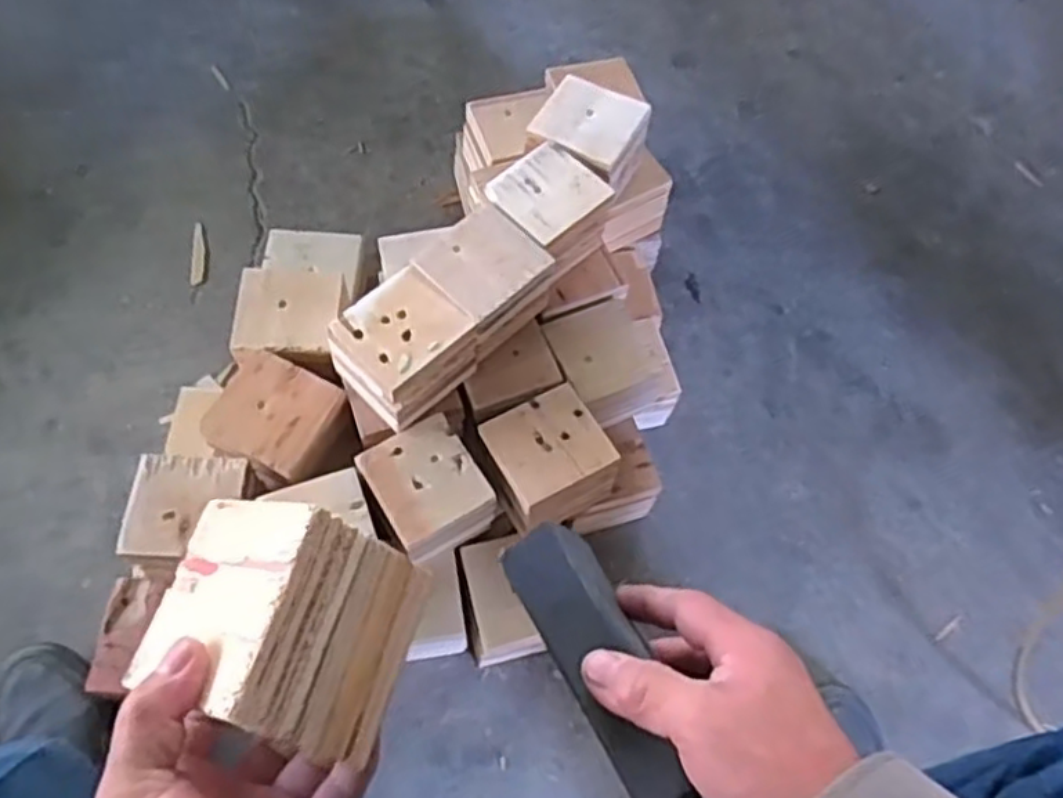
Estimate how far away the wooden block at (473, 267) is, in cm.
72.2
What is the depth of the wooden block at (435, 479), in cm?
72.2
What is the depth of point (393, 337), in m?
0.681
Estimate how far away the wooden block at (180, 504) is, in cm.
68.5
